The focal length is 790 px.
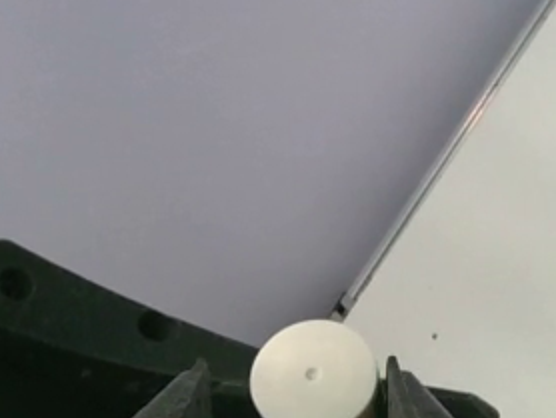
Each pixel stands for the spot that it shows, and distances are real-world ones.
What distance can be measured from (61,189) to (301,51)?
0.688 feet

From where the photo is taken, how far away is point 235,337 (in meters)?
0.700

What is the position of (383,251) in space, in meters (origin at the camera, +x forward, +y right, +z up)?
(0.676, 0.091, -0.037)

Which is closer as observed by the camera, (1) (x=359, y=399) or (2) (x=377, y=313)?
(1) (x=359, y=399)

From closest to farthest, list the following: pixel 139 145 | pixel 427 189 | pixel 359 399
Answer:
pixel 359 399 → pixel 139 145 → pixel 427 189

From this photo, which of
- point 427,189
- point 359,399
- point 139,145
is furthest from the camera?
point 427,189

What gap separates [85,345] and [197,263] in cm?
48.6

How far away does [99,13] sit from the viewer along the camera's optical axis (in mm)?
561

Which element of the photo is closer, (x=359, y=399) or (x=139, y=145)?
(x=359, y=399)

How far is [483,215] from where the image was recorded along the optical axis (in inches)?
22.90

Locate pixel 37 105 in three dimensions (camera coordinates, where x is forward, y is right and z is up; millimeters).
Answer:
(569, -167, 71)

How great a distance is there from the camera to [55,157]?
58.6cm

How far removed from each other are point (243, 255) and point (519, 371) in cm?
26.7

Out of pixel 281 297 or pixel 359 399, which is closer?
pixel 359 399

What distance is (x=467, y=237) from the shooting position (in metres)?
0.585

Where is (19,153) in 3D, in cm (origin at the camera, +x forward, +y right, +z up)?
(57.6, -18.3, 3.8)

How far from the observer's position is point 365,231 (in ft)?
2.313

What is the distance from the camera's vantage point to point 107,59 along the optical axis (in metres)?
0.574

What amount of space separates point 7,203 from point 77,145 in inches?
2.60

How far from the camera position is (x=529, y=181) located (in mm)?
558

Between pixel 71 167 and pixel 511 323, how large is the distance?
33.5cm

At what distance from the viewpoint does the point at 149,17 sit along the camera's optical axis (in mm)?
574

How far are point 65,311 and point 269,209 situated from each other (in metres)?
0.489
